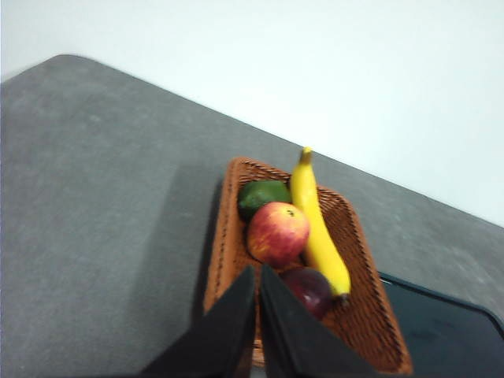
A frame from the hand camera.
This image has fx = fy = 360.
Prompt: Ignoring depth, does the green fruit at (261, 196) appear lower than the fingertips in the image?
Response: no

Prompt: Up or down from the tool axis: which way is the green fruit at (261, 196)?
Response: down

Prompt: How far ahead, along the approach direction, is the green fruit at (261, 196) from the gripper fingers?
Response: 30.4 cm

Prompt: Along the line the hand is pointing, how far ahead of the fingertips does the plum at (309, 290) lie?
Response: 17.2 cm

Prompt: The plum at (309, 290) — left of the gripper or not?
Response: no

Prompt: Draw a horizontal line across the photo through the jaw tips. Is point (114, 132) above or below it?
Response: above

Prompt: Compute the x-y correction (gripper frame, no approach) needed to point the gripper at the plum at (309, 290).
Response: right 4.6 cm and down 13.3 cm

